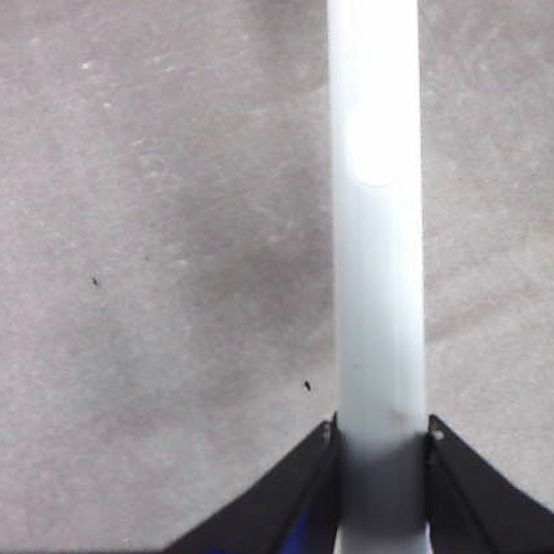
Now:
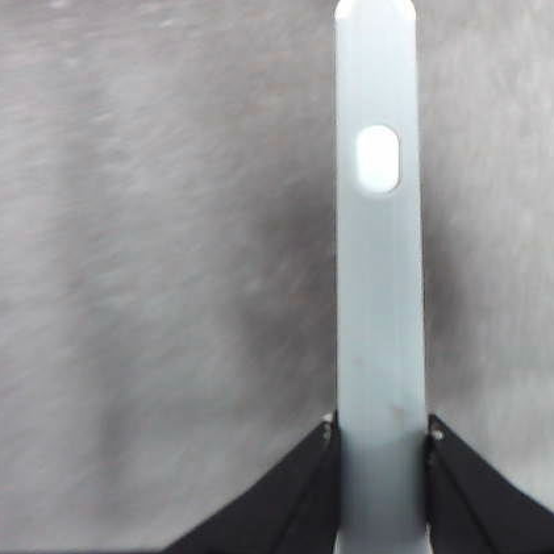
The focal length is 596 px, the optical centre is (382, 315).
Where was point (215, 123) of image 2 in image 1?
[220, 134]
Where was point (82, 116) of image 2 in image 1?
[122, 143]
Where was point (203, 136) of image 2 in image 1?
[213, 145]
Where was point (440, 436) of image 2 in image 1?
on the gripper
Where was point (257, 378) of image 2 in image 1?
[288, 303]
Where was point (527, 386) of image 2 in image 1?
[473, 278]
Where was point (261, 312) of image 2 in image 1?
[281, 259]
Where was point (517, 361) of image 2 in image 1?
[464, 263]
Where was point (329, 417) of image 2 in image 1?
on the gripper
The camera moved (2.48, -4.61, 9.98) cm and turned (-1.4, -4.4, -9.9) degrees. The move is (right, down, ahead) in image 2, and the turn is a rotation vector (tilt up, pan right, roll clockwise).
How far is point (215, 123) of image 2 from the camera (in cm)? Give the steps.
In image 1: (220, 134)
Lens distortion: small
With the camera's turn undone = (220, 134) rotated by (1.4, 4.4, 9.9) degrees = (301, 100)
Disparity in x = 301 − 215 = 86 px
Pixels from centre = 301 − 382 = -81 px
Depth = (focal length × move right − pixels from centre × move ahead) / disparity = (596 × 2.48 − (-81) × 9.98) / 86 = (1478.08 − (-808.38)) / 86 = 2286.46 / 86 = 26.6 cm
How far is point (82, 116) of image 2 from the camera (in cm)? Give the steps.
In image 1: (122, 143)
Lens distortion: small
With the camera's turn undone = (122, 143) rotated by (1.4, 4.4, 9.9) degrees = (206, 95)
Disparity in x = 206 − 82 = 124 px
Pixels from centre = 206 − 382 = -176 px
Depth = (focal length × move right − pixels from centre × move ahead) / disparity = (596 × 2.48 − (-176) × 9.98) / 124 = (1478.08 − (-1756.48)) / 124 = 3234.56 / 124 = 26.1 cm
